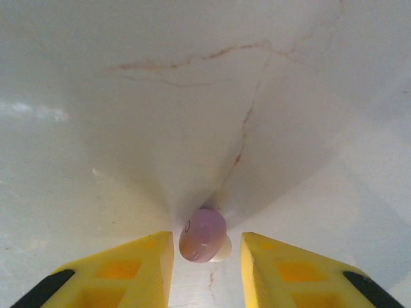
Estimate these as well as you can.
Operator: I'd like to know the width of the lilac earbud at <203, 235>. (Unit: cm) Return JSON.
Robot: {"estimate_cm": 1.5}
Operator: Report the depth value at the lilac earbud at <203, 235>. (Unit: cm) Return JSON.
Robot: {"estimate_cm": 8.6}
